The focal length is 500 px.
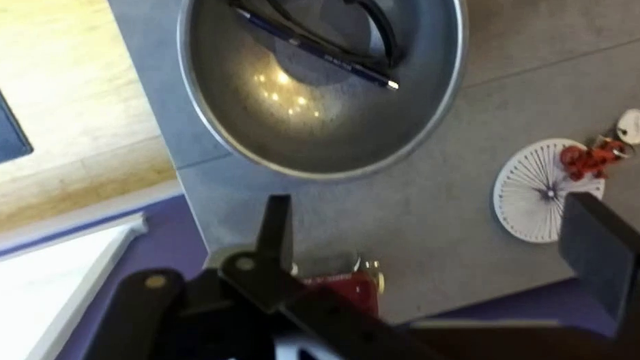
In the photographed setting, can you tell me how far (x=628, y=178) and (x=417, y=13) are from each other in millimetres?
274

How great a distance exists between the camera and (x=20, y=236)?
4.036 feet

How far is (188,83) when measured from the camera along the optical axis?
34.1cm

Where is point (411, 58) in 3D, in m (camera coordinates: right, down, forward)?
(0.073, -0.097, 0.393)

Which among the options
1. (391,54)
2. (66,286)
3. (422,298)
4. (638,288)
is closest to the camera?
(638,288)

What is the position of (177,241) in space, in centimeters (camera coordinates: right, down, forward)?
(-26.8, 11.5, 96.0)

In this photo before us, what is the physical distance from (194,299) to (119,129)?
4.063 feet

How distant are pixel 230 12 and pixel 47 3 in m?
0.97

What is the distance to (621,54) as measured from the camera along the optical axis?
16.82 inches

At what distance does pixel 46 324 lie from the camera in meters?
0.77

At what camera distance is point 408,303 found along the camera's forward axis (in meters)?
0.51

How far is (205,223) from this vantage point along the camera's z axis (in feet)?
1.53

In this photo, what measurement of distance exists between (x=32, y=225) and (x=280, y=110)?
116.7cm

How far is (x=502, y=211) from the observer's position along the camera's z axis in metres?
0.47

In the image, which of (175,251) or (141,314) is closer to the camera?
(141,314)

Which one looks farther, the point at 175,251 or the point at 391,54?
the point at 175,251

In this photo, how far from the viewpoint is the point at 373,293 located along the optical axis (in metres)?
0.46

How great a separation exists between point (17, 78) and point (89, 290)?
649 millimetres

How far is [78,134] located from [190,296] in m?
1.28

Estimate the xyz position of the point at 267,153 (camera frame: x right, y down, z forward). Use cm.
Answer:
(-4.0, -2.0, 37.9)

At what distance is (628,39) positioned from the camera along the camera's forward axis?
42.3 centimetres

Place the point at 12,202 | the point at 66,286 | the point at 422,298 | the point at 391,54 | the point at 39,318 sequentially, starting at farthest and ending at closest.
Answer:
the point at 12,202
the point at 66,286
the point at 39,318
the point at 422,298
the point at 391,54

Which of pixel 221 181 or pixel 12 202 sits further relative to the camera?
pixel 12 202
